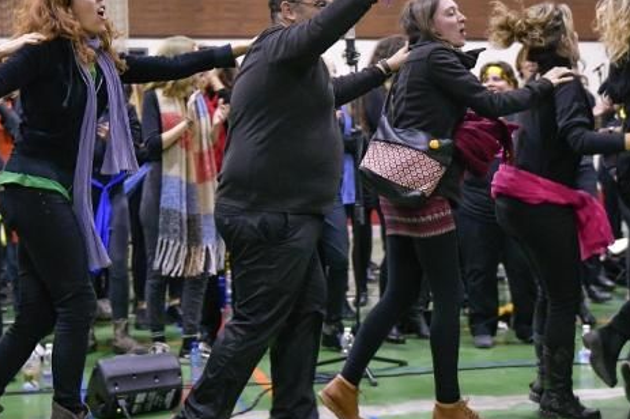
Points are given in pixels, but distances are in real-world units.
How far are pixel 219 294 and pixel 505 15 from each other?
3.02 meters

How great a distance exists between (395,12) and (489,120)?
10.0 meters

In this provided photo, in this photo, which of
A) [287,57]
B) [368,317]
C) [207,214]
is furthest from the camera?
[207,214]

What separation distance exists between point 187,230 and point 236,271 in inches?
101

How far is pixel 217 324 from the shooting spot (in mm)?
7286

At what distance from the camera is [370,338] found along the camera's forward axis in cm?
487

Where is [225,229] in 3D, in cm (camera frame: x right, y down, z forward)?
(-33, 7, 438)

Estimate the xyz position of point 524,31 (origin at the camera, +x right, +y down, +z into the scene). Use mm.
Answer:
(868, -735, 4802)

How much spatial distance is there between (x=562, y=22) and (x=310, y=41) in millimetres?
1252

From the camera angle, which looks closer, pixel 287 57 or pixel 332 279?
pixel 287 57

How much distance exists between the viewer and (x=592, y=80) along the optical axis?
14.5 m

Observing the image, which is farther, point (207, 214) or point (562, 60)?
point (207, 214)

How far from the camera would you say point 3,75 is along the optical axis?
4.12 meters

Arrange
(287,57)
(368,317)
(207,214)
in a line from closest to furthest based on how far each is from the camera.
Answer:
(287,57)
(368,317)
(207,214)

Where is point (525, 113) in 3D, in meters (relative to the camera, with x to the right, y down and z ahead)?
(0.90, -0.41, 4.94)

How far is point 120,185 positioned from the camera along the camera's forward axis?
742 centimetres

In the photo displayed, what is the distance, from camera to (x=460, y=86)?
15.0 feet

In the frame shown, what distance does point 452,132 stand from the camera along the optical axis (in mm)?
4882

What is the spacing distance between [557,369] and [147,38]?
10193 millimetres

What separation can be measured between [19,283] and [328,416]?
1609mm

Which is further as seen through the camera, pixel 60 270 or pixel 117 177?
pixel 117 177

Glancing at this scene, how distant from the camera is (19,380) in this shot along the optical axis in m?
6.37

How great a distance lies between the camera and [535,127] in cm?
483
